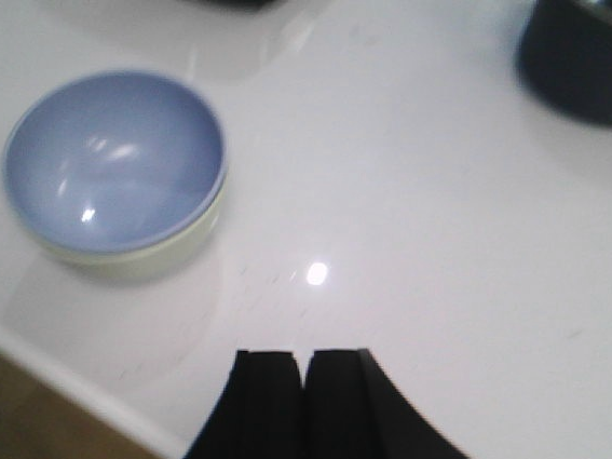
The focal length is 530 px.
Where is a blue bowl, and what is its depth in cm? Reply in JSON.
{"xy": [116, 159], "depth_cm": 39.5}
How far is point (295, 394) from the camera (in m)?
0.10
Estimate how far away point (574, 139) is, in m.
0.46
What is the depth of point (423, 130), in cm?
47.4
